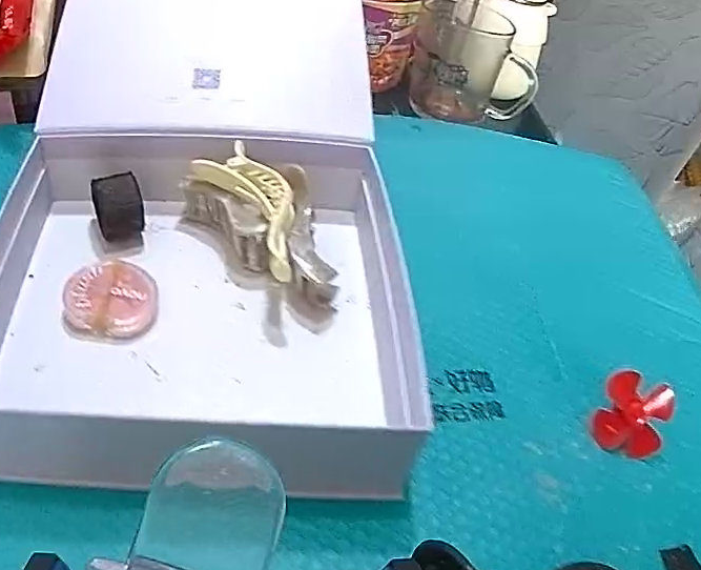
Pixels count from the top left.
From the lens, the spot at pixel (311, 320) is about 38 centimetres away.
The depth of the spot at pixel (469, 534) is 30 centimetres.
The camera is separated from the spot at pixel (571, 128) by 88 centimetres.
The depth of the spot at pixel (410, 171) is 50 centimetres.
